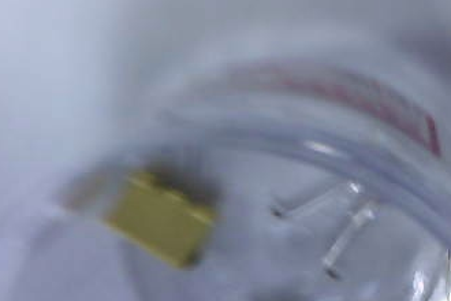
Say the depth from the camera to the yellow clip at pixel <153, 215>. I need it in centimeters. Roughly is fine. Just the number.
16
